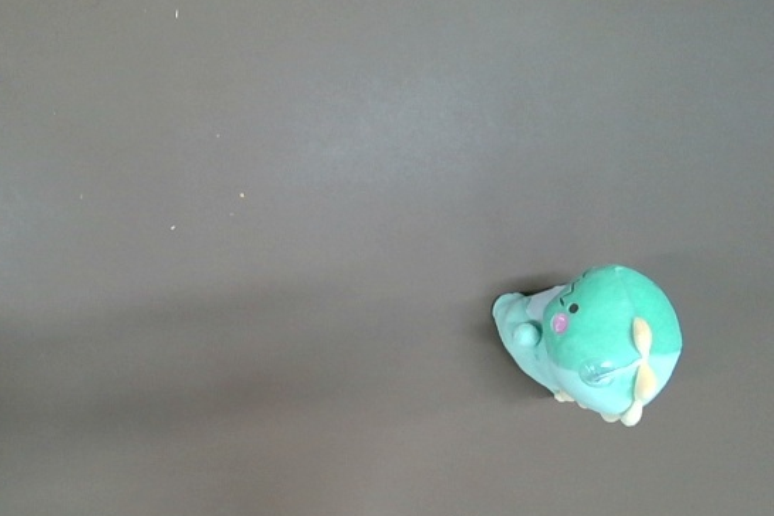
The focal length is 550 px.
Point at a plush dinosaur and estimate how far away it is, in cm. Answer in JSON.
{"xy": [596, 342], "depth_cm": 43.2}
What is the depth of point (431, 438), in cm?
63.0
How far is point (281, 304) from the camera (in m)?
0.594
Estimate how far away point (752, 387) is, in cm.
61.7
